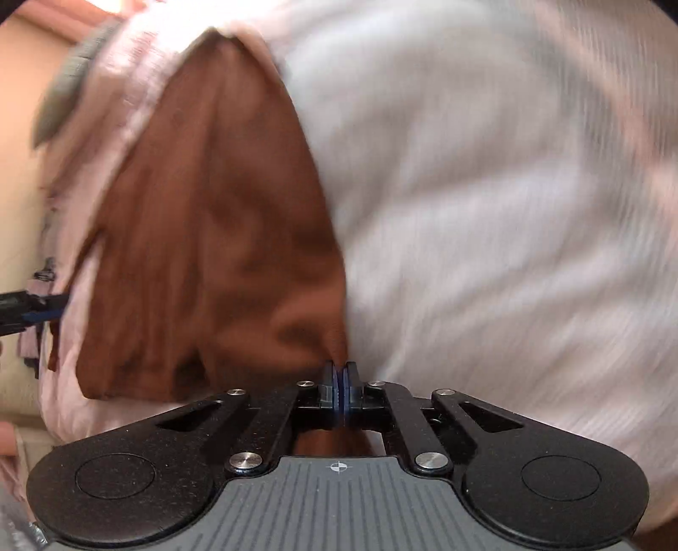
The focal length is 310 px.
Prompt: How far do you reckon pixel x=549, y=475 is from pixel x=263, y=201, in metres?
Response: Approximately 0.210 metres

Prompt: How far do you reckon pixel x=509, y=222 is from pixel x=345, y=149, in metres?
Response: Approximately 0.112 metres

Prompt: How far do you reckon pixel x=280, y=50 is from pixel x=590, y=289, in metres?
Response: Approximately 0.368 metres

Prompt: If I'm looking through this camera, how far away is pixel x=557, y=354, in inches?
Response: Approximately 4.8 inches

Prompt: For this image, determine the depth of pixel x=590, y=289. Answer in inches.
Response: Approximately 4.6 inches

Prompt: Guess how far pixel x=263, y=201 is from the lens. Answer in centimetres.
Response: Approximately 20.5 centimetres

